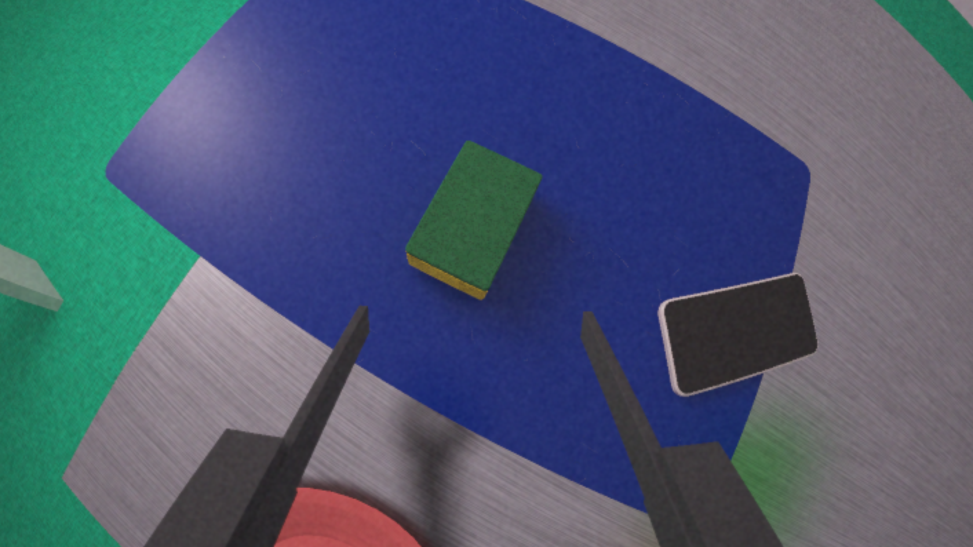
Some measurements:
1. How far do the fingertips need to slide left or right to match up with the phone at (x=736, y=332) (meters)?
right 0.210
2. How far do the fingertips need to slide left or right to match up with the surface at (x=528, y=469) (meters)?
right 0.037
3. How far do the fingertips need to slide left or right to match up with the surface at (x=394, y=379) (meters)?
left 0.058
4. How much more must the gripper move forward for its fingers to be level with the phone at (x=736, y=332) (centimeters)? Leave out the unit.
17.0
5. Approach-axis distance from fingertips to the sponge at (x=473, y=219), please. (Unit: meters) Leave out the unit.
0.172
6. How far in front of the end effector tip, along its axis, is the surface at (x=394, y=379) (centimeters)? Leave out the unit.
14.1
